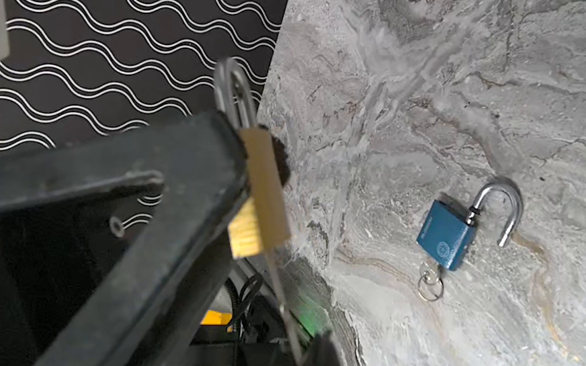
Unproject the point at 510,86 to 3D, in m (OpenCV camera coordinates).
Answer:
(0.157, -0.066, 0.315)

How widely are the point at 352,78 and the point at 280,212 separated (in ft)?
1.275

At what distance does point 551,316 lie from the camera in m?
0.280

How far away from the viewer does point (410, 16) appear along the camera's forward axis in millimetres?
407

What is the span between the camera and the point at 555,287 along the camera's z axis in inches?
11.00

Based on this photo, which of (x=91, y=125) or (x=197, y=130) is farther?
(x=91, y=125)

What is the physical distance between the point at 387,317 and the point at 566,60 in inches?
9.07

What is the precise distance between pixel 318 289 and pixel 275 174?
1.249ft

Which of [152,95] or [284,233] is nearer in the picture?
[284,233]

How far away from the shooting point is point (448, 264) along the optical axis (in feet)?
1.088

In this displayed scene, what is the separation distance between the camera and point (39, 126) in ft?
1.872

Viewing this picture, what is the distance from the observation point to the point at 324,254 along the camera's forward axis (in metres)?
0.471

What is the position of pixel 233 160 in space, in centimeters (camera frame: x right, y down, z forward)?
(-1.2, -0.5, 9.0)

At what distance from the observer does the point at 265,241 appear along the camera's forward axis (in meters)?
0.097

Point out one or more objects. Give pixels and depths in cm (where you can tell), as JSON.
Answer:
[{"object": "thin silver key", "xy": [283, 309]}, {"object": "blue padlock", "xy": [445, 237], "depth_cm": 33.4}]

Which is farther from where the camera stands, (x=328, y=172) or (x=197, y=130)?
(x=328, y=172)

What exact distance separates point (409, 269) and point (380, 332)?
2.26 inches

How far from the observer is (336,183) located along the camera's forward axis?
47.0 centimetres
